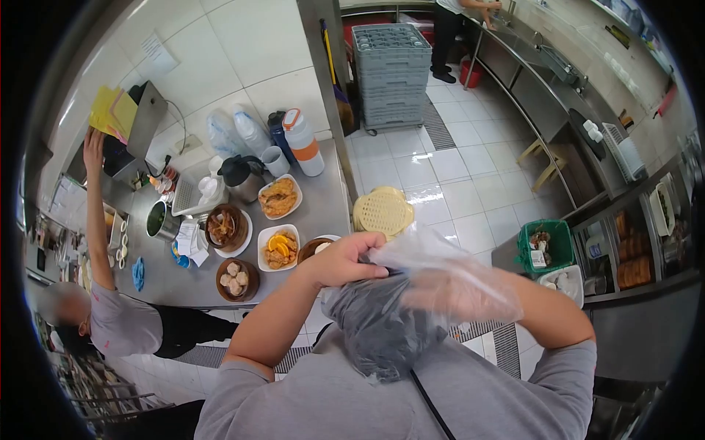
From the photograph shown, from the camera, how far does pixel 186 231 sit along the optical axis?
0.691 m

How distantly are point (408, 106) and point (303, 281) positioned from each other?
1.743 m

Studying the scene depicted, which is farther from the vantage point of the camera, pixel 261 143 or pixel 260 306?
pixel 261 143

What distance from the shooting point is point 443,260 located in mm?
282

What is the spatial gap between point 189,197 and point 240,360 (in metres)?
0.854

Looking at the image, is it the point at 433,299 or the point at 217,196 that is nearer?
the point at 433,299

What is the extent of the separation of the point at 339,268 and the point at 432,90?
242.5 cm

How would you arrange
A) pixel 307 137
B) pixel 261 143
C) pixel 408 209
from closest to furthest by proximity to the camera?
pixel 307 137
pixel 261 143
pixel 408 209

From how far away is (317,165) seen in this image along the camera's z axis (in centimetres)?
79.9

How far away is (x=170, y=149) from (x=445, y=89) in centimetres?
254.0

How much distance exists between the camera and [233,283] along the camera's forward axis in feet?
2.030

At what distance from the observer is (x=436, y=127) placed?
75.62 inches

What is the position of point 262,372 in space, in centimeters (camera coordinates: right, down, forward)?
(-17.9, 27.5, 30.1)

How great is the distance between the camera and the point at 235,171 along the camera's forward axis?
2.252 ft

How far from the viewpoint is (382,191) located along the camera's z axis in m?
1.235

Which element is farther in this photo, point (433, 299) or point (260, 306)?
point (260, 306)

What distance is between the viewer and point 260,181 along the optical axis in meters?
0.772

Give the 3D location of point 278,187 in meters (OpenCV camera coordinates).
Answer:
(-0.282, -0.100, 0.705)

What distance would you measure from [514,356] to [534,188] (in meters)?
1.416

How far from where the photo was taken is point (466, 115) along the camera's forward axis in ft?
6.378

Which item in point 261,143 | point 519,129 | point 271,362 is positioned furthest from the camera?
point 519,129

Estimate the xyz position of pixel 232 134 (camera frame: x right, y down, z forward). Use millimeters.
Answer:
(-452, -285, 646)

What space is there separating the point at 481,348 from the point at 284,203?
1604 millimetres
